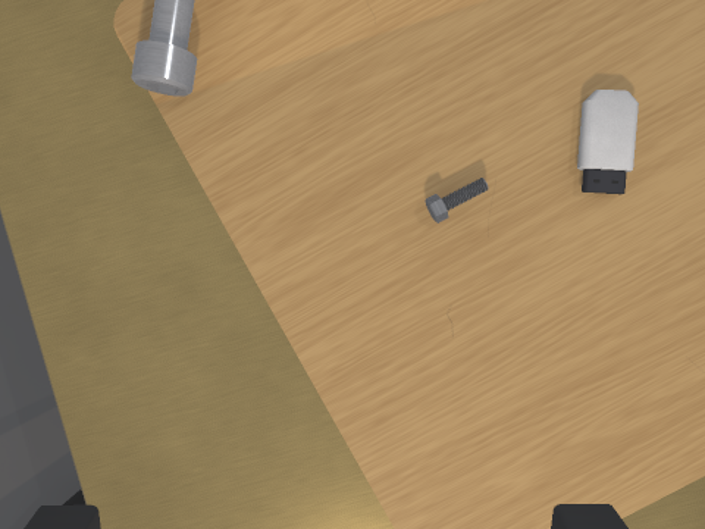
Question: Tell me how far into the scene the bolt seen at column 454, row 199 sits, measured from the camera. Measure in m.
Answer: 0.294 m

Question: How far is the plug seen at column 607, row 140 away from point column 671, row 243 in m?
Answer: 0.066 m

Question: Report the depth value at point column 223, row 185. Measure in m.
Answer: 0.304 m

Question: Find the real distance, not the image one, between point column 223, row 185 and the bolt seen at column 454, row 199. Measure in m.
Answer: 0.124 m

Question: the depth at the plug seen at column 607, row 140 in m?
Answer: 0.292 m

Question: 0.2 m — is point column 112, row 81 closer than that to the camera?
Answer: No

Question: Range to point column 85, row 465 in m?
Answer: 0.310 m

